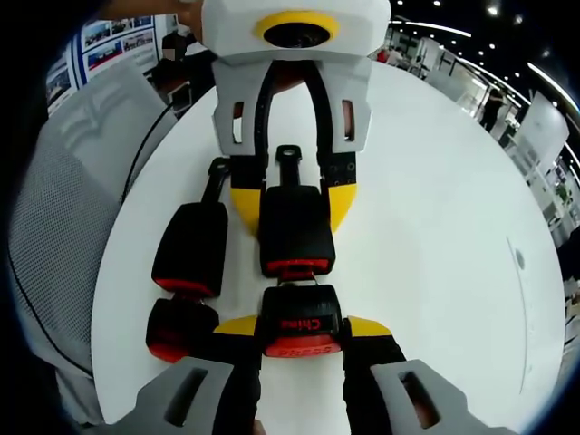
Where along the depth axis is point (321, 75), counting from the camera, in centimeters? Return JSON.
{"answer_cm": 8.7}
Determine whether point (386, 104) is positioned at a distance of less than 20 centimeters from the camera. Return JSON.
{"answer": false}
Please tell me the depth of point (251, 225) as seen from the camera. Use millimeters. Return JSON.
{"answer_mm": 152}
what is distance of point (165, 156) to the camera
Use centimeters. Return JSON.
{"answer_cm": 22.4}
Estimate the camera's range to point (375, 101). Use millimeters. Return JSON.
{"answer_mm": 366}
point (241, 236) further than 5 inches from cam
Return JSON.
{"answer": true}
